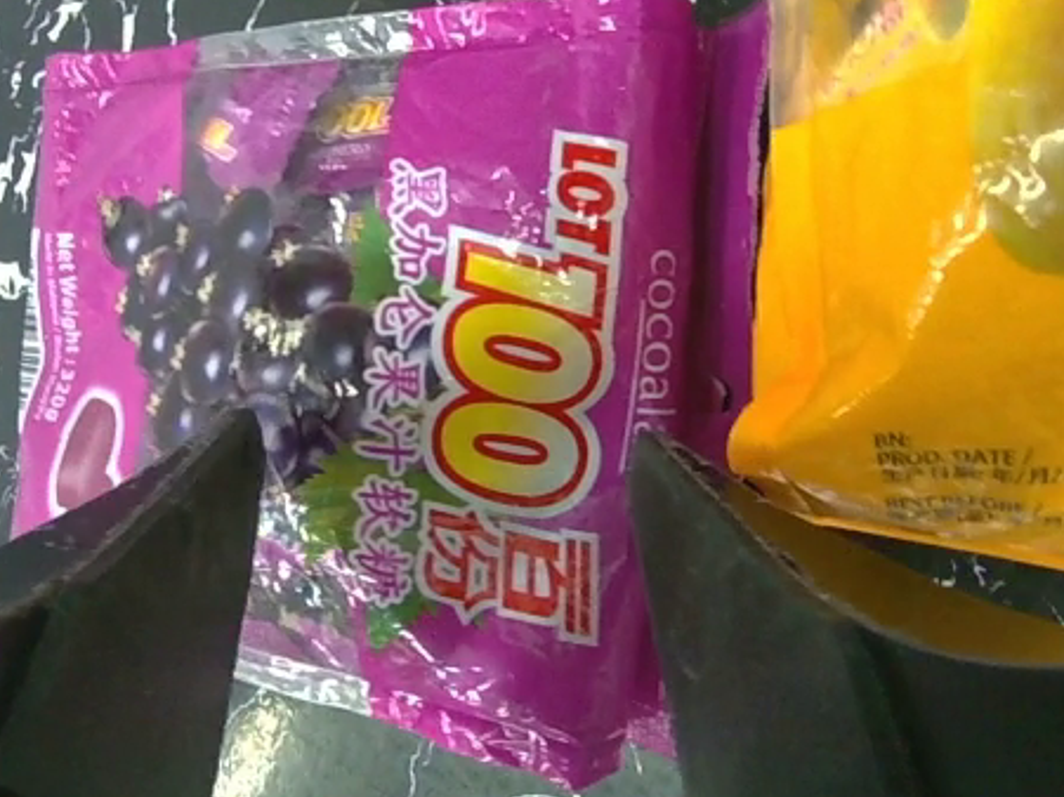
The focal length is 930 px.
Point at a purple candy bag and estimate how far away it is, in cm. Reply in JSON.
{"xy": [366, 394], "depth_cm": 14.7}
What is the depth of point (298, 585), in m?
0.154
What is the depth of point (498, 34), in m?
0.141
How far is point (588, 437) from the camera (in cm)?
13.1
